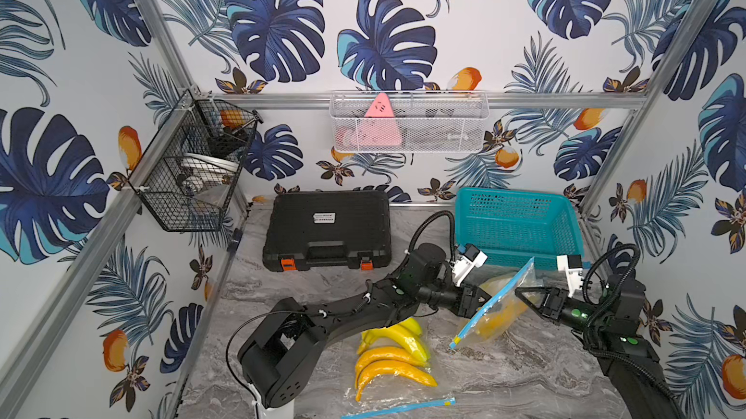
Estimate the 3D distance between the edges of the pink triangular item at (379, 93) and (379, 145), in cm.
12.8
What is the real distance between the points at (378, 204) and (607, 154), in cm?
72.2
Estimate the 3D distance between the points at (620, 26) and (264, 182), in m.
1.07
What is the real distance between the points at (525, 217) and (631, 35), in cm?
54.6
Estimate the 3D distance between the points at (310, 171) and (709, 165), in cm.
104.2
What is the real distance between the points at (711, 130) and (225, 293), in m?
1.25
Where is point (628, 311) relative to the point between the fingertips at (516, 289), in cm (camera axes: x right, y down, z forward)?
13.9, 2.0, -15.9
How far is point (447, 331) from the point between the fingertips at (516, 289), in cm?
25.5
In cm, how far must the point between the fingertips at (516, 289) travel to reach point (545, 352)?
25.9
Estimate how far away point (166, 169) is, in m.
0.80
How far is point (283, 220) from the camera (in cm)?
109.8
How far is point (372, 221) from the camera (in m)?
1.09
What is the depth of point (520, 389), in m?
0.86
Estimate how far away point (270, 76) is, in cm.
91.7
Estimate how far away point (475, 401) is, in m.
0.84
